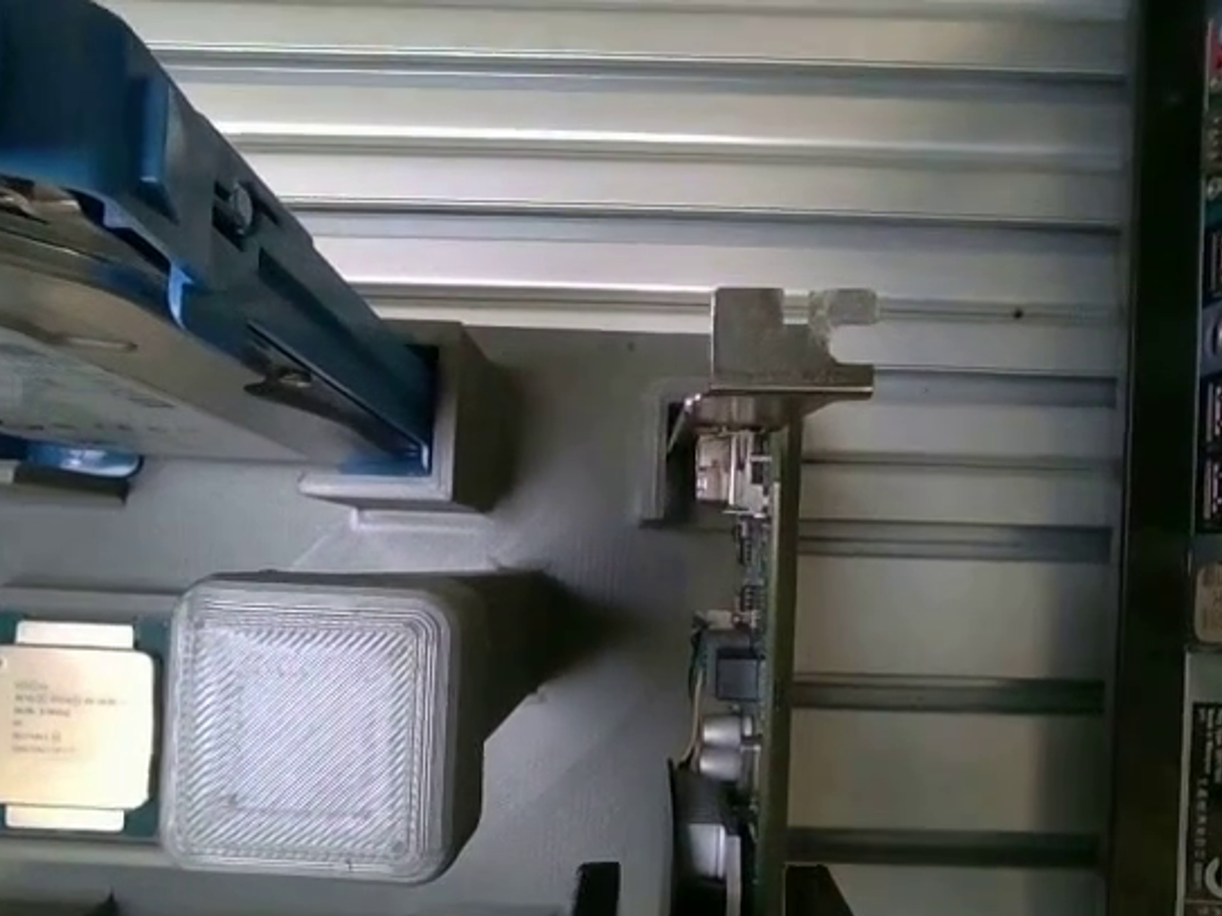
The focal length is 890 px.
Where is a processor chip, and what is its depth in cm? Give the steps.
Position in the image: (64, 714)
Opposite edges: (63, 805), (68, 648)
Span in pixels = √((68 − 63)² + (805 − 648)²) = 157 px
Physical span ≈ 3.7 cm
Depth = focal length × physical span ÷ span in pixels = 890 × 3.7 ÷ 157 = 21.0 cm
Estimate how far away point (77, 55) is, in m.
0.07
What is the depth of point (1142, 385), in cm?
20.9
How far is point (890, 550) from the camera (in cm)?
22.9
